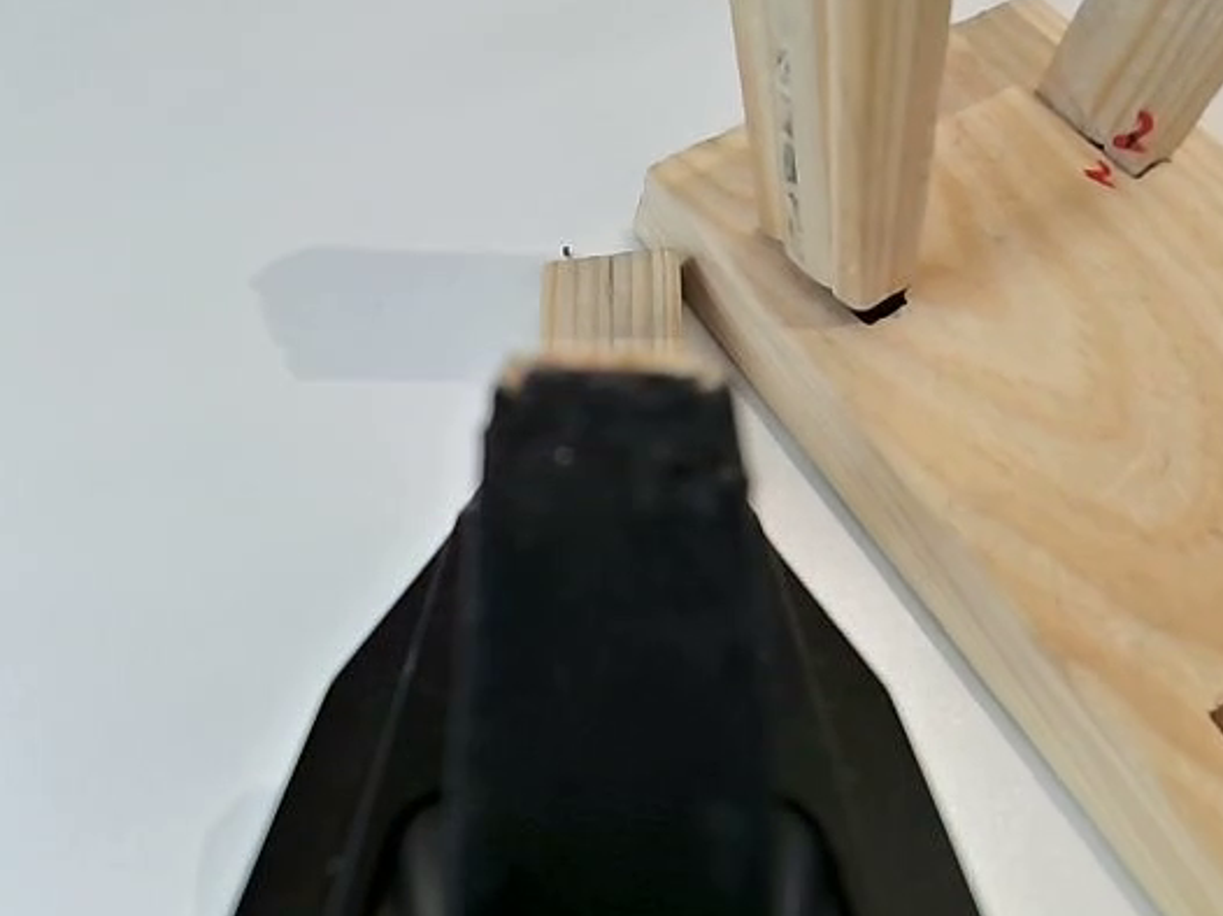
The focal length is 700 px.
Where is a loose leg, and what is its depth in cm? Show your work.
Pixel: (614, 296)
Opposite edges: (539, 304), (681, 301)
Size in pixels = sqrt((681 - 539)^2 + (304 - 301)^2) = 142 px
True size: about 3.4 cm
Distance from the camera = focal length * true size / size in pixels = 700 * 3.4 / 142 = 16.8 cm
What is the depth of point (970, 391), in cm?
15.6
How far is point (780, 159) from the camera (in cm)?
14.1
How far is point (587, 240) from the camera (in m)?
0.207
